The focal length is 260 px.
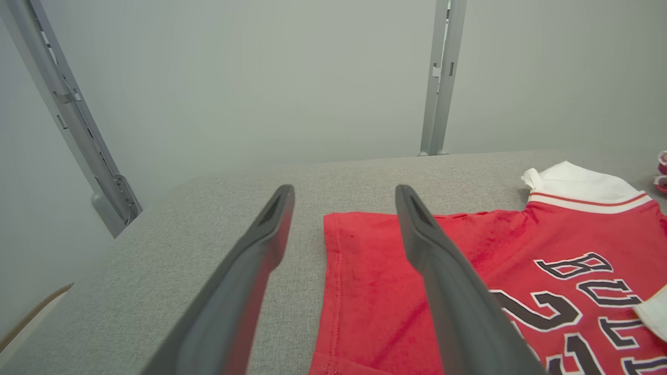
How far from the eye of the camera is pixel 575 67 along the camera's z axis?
2.238ft

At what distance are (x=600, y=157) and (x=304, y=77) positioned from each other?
0.662 meters

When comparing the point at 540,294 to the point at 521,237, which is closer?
the point at 540,294

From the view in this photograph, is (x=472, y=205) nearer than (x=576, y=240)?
No

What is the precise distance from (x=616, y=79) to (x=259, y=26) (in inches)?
40.06

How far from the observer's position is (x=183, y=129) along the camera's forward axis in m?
0.744

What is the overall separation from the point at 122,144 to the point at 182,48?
367 mm

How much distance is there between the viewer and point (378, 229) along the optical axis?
277 millimetres

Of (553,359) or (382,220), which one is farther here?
(382,220)

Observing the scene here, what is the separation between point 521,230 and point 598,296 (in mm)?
86

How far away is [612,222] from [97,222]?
3.462 feet

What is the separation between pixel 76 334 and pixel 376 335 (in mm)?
283

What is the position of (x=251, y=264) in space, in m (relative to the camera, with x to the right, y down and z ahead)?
(-0.023, 0.024, 0.071)

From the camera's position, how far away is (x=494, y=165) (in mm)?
439

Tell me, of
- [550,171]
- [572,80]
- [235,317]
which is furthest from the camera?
[572,80]

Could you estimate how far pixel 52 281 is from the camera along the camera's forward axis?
0.528 m

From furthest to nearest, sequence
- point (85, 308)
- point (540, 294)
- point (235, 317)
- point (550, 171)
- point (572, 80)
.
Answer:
1. point (572, 80)
2. point (550, 171)
3. point (85, 308)
4. point (540, 294)
5. point (235, 317)

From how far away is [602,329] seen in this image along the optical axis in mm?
191

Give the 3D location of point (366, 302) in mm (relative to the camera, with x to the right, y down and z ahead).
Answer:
(29, 110, 222)

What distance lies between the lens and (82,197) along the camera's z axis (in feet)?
2.066

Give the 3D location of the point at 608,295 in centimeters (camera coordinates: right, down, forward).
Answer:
(24.3, 10.4, 20.9)

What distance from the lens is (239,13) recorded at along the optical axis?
602mm

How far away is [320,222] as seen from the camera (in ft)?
1.070
